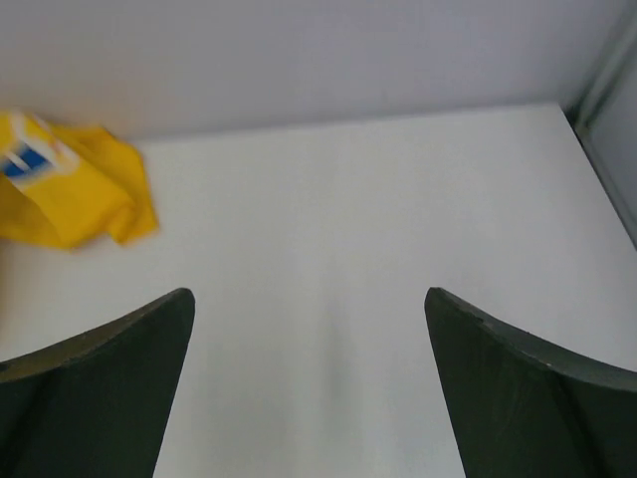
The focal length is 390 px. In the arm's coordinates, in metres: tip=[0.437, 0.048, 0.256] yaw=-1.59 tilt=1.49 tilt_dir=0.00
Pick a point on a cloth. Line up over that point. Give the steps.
Cloth: pixel (74, 184)
Where the gripper would land: (351, 418)
Gap right in the image: about -0.290 m
Gap up in the image: about 0.229 m
Image right, in the arm's axes = (cos(yaw), sin(yaw)) = (cos(-1.59), sin(-1.59)) = (-0.019, -1.000)
Image up, in the arm's axes = (-sin(yaw), cos(yaw)) = (1.000, -0.019)
Move = gap right * image right + gap up * image up = -0.290 * (-0.019, -1.000) + 0.229 * (1.000, -0.019) = (0.235, 0.286) m
Target = tip + move = (0.437, 0.048) + (0.235, 0.286) = (0.672, 0.334) m
Length of the move = sqrt(0.235^2 + 0.286^2) = 0.370 m
Lined up before moving (within 0.02 m)? 0.370 >= 0.02, so no
